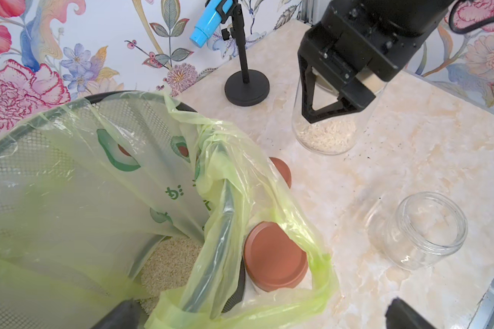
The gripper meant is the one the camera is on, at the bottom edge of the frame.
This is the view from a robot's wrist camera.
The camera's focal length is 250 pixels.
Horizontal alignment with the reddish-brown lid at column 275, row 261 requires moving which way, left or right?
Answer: right
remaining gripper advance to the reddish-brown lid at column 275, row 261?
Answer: 167 mm
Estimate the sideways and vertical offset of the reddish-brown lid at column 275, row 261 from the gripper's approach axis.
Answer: right 15 mm; down 142 mm
